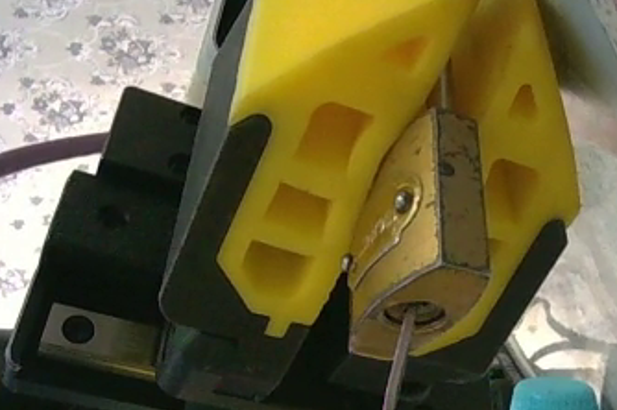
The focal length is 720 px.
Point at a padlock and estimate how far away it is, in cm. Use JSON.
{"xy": [423, 241], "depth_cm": 9.1}
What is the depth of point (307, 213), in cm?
11.1
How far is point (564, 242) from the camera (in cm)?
12.1
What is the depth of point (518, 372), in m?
0.445
